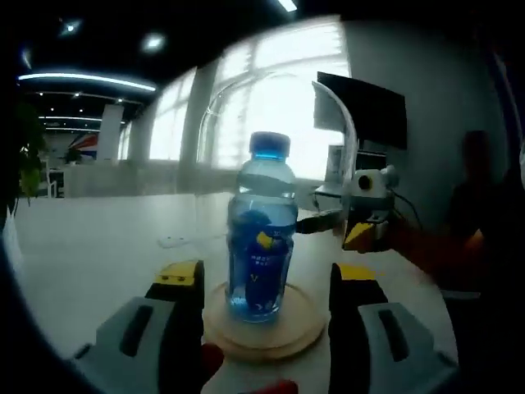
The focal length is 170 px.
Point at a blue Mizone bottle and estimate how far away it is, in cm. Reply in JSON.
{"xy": [263, 207], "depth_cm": 13.8}
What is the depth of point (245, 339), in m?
0.14
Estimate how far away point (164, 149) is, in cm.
284.4
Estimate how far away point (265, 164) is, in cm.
14.1
